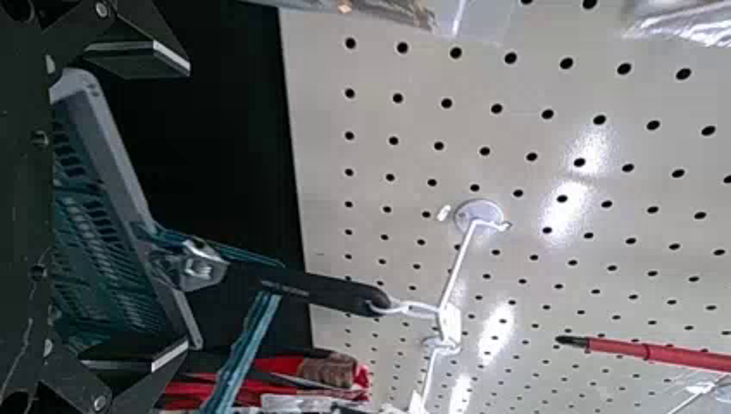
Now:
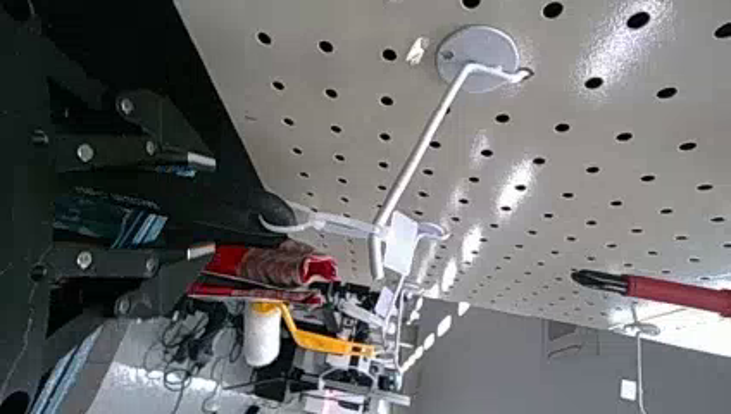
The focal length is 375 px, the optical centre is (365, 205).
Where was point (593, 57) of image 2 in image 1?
[544, 216]
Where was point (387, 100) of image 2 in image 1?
[421, 242]
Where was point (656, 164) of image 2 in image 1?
[596, 280]
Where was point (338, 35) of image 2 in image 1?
[397, 203]
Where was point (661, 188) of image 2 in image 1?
[605, 299]
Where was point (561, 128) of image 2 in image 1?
[533, 257]
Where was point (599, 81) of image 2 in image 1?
[549, 229]
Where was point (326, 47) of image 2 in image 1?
[387, 210]
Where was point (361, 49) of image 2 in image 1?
[409, 211]
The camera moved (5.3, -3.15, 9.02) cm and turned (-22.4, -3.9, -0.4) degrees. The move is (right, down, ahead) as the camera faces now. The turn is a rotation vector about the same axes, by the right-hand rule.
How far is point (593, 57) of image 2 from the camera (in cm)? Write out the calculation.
In image 1: (544, 216)
Lens distortion: small
With the camera's turn undone = (544, 216) rotated by (22.4, 3.9, 0.4) degrees = (591, 62)
Parallax in y = 62 - 57 = 5 px, too small to triangulate
Depth by eye ≈ 14.5 cm
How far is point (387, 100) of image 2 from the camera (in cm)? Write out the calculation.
In image 1: (421, 242)
Lens distortion: small
With the camera's turn undone = (421, 242) rotated by (22.4, 3.9, 0.4) degrees = (451, 92)
Parallax in x = 451 - 387 = 64 px
Pixels from centre = 451 - 365 = 86 px
Depth = (focal length * move right - pixels from centre * move ahead) / parallax = (375 * 5.3 - 86 * 9.02) / 64 = (1987.5 - 775.72) / 64 = 1211.78 / 64 = 18.9 cm
